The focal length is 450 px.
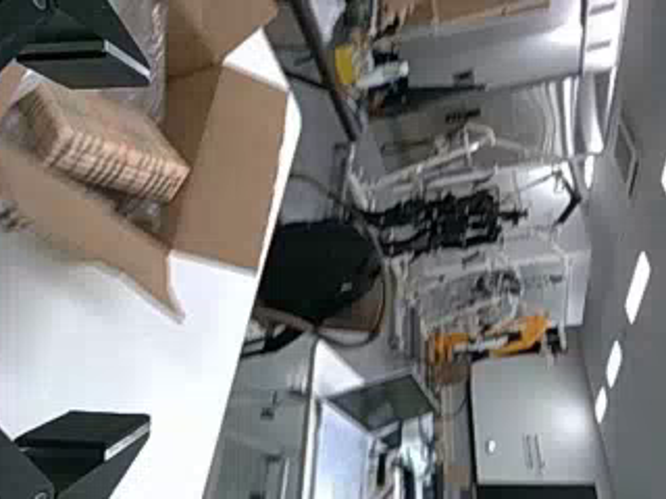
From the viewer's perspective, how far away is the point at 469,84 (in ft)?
16.653

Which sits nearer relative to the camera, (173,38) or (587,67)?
(173,38)

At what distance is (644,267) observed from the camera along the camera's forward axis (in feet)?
15.558

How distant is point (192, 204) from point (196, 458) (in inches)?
11.59

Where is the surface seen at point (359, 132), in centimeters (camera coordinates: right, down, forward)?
(9.4, -41.2, 158.0)

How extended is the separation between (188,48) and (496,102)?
4638 millimetres

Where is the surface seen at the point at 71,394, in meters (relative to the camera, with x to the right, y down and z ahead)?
(-0.214, 0.119, 0.388)

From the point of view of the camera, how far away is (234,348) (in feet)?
2.002

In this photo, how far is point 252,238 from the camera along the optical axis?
0.418 metres

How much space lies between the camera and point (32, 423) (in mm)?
356

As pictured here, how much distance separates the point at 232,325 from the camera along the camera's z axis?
0.611 meters

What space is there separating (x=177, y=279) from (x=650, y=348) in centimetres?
602.5

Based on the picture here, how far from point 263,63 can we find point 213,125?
0.429m

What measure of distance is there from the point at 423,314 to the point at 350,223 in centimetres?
414.9

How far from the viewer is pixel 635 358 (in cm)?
556.5

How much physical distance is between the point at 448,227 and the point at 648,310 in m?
3.340

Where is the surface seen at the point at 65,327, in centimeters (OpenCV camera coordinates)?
(-22.1, 6.5, 39.1)

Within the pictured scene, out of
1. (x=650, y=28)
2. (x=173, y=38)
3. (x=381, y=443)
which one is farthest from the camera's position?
(x=650, y=28)

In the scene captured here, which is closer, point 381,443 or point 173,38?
point 173,38

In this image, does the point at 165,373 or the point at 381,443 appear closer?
the point at 165,373

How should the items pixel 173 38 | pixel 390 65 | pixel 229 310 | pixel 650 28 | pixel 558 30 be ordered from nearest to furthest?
pixel 173 38 → pixel 229 310 → pixel 390 65 → pixel 650 28 → pixel 558 30

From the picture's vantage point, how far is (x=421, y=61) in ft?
16.359

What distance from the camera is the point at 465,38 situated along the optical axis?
15.521 ft
